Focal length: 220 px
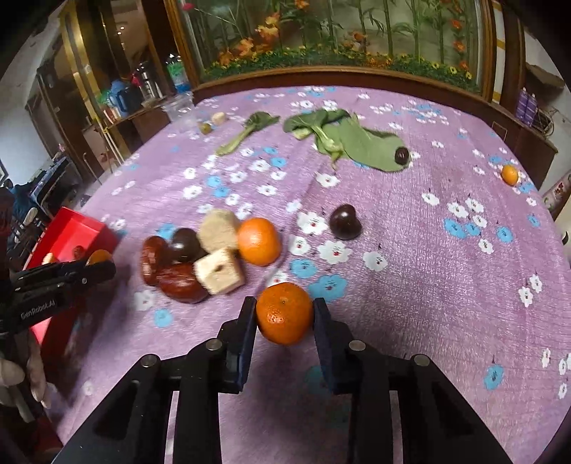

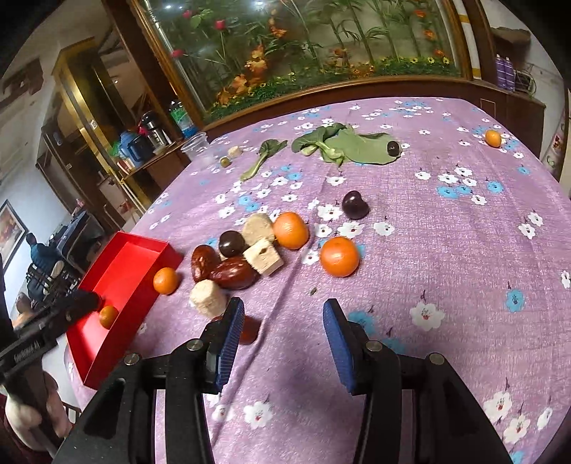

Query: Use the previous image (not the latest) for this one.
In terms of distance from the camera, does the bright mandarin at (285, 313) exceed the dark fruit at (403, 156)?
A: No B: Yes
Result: A
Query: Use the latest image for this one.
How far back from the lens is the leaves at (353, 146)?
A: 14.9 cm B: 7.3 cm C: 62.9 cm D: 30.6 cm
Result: D
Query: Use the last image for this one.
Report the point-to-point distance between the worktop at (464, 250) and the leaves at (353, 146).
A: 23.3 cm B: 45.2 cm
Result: A
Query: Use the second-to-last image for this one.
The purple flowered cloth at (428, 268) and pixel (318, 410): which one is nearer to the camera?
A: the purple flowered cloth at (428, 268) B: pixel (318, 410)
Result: B
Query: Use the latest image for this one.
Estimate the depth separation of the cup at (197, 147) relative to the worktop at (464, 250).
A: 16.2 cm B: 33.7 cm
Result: B
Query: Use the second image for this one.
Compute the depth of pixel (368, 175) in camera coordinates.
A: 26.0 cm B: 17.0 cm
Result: A
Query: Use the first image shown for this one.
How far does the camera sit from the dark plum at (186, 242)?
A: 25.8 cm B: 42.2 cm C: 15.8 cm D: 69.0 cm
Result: C
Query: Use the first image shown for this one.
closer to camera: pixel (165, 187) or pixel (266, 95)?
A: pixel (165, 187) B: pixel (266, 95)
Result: A
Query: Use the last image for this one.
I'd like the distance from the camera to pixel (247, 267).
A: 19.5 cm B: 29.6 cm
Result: A
